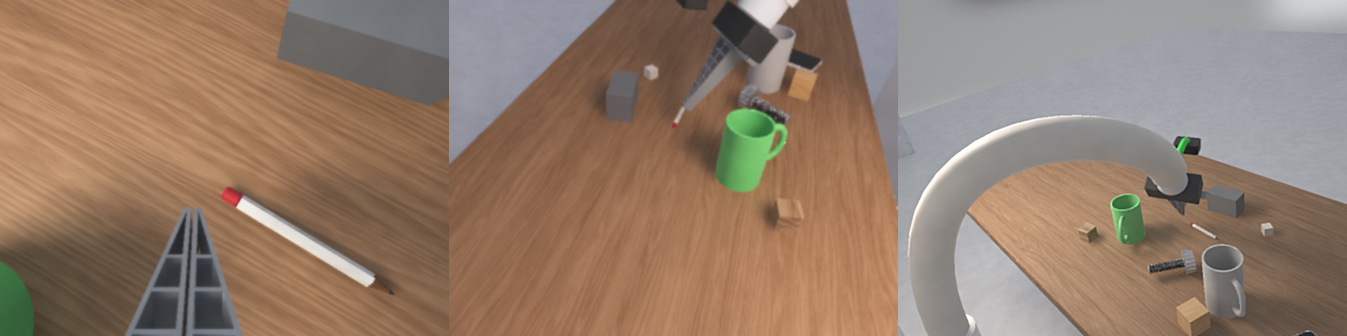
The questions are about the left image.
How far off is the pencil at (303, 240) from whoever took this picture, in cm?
19.0
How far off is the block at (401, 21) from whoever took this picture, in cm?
15.2
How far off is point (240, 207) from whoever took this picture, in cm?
19.4
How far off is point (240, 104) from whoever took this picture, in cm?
20.4
